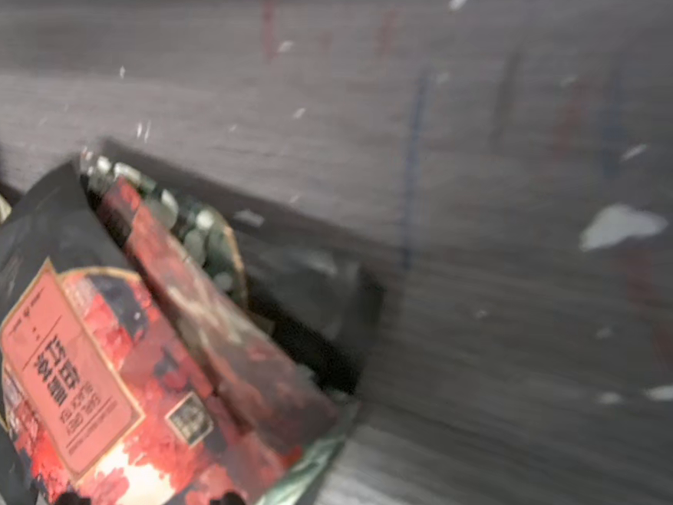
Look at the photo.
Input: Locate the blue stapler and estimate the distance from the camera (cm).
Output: No blue stapler in this image
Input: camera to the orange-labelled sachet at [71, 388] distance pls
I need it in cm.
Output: 11.8
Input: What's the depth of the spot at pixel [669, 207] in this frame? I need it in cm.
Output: 11.1
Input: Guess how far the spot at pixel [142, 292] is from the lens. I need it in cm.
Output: 11.5
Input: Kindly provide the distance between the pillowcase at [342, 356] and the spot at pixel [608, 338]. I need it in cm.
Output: No pillowcase in view
